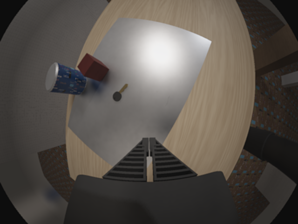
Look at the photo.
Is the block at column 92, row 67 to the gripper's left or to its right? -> Left
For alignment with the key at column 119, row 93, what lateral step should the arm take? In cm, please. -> Left by 6.7 centimetres
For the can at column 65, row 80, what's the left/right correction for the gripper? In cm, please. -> Left by 19.5 centimetres
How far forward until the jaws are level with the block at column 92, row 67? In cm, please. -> 13.1 centimetres
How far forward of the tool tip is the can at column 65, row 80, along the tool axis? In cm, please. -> 11.2 centimetres
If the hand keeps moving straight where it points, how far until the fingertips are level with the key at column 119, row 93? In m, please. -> 0.138 metres
